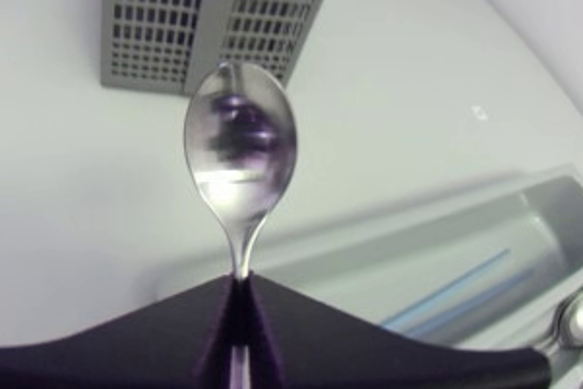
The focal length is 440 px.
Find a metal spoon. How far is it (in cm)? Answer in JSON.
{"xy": [227, 142], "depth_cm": 10.8}
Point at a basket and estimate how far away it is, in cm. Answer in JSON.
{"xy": [206, 8], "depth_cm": 24.7}
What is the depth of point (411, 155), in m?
0.347
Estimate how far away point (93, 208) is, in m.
0.252
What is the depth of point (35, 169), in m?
0.258
